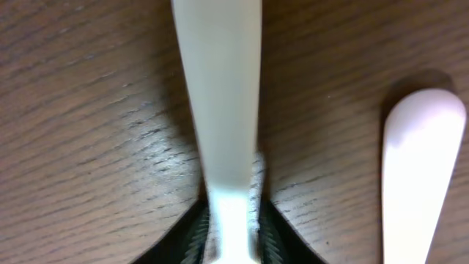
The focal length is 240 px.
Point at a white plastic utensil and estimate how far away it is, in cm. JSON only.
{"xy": [426, 121], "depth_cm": 7.1}
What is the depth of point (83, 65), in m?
0.071
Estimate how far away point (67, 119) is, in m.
0.079
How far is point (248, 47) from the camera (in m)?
0.064
